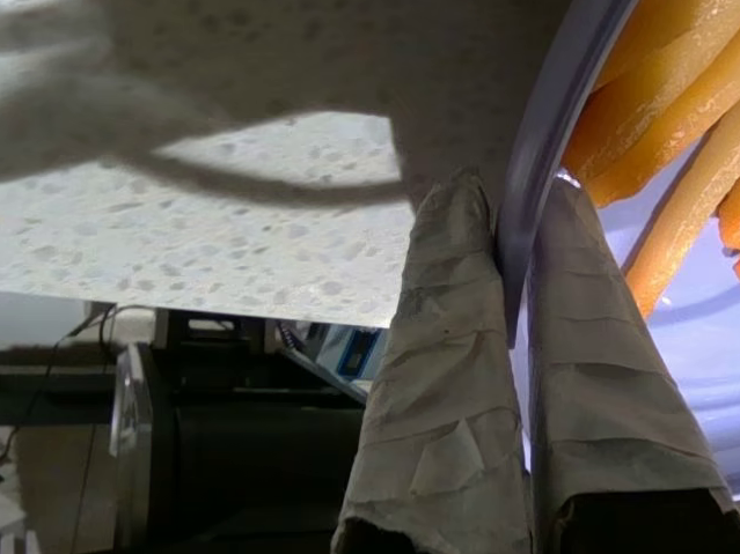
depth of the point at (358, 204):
16 centimetres.
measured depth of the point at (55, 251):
15 centimetres.
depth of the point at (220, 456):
45 centimetres.
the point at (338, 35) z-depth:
13 centimetres.
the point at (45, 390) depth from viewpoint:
127 centimetres.
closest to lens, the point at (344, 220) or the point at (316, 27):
The point at (316, 27).
